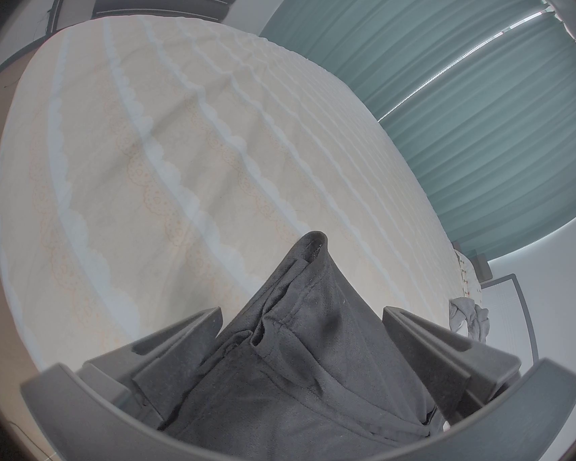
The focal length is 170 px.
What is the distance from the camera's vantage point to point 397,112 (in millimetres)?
1031

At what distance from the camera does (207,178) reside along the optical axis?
139 mm

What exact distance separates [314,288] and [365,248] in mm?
139

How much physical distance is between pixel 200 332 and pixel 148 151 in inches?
5.50

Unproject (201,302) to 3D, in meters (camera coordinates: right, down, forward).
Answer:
(-0.056, 0.047, 0.103)

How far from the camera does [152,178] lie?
111 mm

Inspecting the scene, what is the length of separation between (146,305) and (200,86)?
0.243 metres

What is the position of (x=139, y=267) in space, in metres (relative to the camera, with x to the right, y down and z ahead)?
(-0.091, 0.023, 0.088)

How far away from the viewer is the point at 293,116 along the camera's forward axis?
266 millimetres

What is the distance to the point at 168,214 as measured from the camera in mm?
111

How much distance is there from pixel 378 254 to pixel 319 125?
0.269 metres

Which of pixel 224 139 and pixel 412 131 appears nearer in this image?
pixel 224 139

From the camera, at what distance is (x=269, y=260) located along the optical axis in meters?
0.146

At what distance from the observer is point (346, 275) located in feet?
0.633

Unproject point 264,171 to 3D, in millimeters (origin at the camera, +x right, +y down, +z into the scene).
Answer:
(-26, -63, 181)

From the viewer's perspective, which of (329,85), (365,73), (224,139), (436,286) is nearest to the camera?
(224,139)

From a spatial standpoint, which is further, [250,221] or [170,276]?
[250,221]

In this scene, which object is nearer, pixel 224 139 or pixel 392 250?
pixel 224 139

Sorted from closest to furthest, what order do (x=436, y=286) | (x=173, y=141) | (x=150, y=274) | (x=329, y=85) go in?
(x=150, y=274) < (x=173, y=141) < (x=436, y=286) < (x=329, y=85)

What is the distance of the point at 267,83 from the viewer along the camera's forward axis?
0.273 meters

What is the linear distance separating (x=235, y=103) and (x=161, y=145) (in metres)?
0.125

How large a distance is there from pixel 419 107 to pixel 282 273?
155.8 centimetres

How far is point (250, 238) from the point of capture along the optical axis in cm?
14.3
